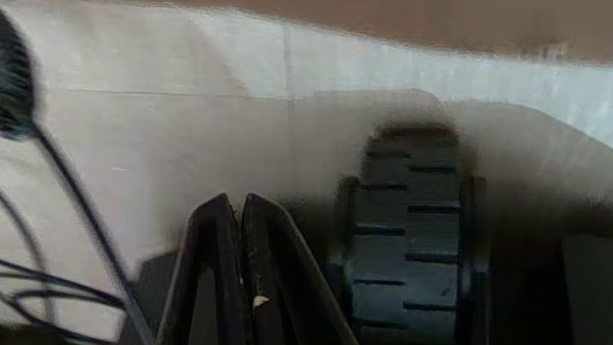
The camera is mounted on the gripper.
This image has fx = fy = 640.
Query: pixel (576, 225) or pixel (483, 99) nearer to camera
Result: pixel (483, 99)
